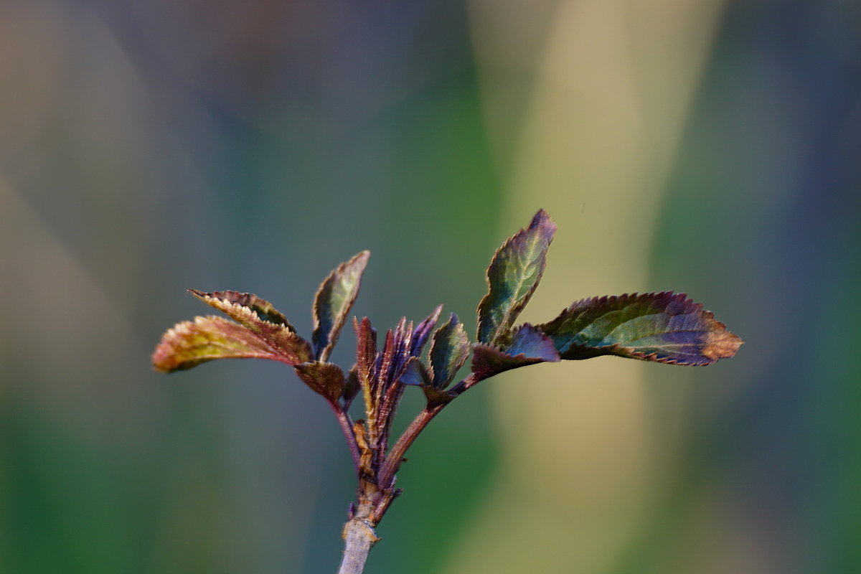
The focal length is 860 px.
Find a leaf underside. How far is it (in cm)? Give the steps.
Position in the image: (642, 331)
Opposite edges: (537, 325), (742, 341)
Apparent span = sqrt((742 - 537)**2 + (341 - 325)**2) = 206 px
Real span ~ 2.9 cm
Depth = focal length * real span / apparent span = 860 * 2.9 / 206 = 12.1 cm
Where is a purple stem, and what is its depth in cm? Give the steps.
Position in the image: (348, 434)
Opposite edges: (334, 401), (361, 475)
Apparent span = sqrt((361 - 334)**2 + (475 - 401)**2) = 79 px
Real span ~ 1.1 cm
Depth = focal length * real span / apparent span = 860 * 1.1 / 79 = 12.0 cm
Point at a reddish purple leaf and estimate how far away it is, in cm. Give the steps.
Position in the image: (211, 345)
Opposite edges: (156, 346), (293, 355)
Apparent span = sqrt((293 - 156)**2 + (355 - 346)**2) = 137 px
Real span ~ 2.0 cm
Depth = focal length * real span / apparent span = 860 * 2.0 / 137 = 12.6 cm
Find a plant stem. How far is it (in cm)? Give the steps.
Position in the image: (404, 445)
Opposite edges: (378, 484), (435, 405)
Apparent span = sqrt((435 - 378)**2 + (484 - 405)**2) = 97 px
Real span ~ 1.3 cm
Depth = focal length * real span / apparent span = 860 * 1.3 / 97 = 11.5 cm
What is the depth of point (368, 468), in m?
0.117
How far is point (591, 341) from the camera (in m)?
0.123
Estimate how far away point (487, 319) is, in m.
0.128
